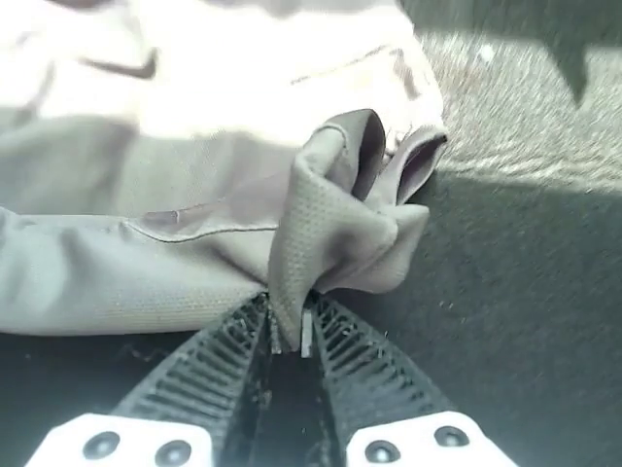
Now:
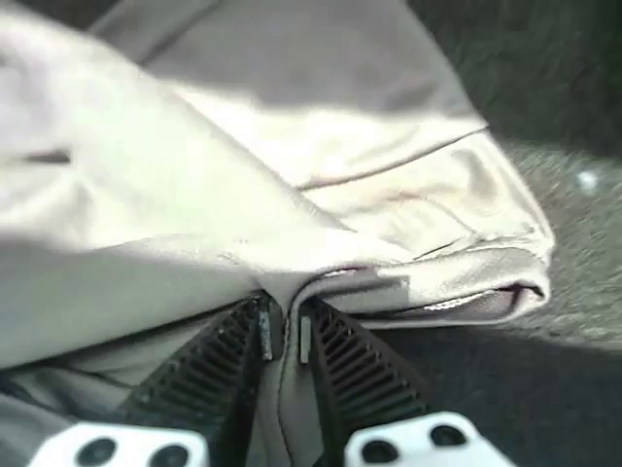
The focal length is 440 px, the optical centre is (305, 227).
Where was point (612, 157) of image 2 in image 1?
[503, 33]
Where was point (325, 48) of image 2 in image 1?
out of view
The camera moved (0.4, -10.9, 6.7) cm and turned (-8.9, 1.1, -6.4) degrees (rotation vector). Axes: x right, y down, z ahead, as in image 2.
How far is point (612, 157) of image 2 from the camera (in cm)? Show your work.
In image 1: (503, 33)
Lens distortion: small
With the camera's turn undone = (503, 33) rotated by (8.9, -1.1, 6.4) degrees = (534, -27)
Parallax in y = -27 - 157 = -184 px
Pixels from centre = -27 - 227 = -254 px
Depth = (focal length * move down - pixels from centre * move ahead) / parallax = (440 * (-10.9) - (-254) * 6.7) / (-184) = (-4796 - (-1701.8)) / (-184) = -3094.2 / (-184) = 16.8 cm
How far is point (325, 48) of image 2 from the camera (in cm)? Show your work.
In image 1: out of view, so can't triangulate
Depth: about 15.2 cm
